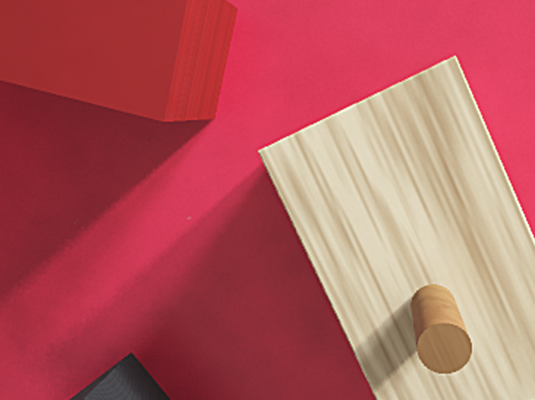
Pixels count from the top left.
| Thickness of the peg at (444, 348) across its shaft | 0.5 in |
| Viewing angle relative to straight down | 13 deg |
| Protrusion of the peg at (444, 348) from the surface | 1.3 in |
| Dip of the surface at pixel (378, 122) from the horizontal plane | 0 deg |
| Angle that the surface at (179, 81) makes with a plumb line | 0 deg |
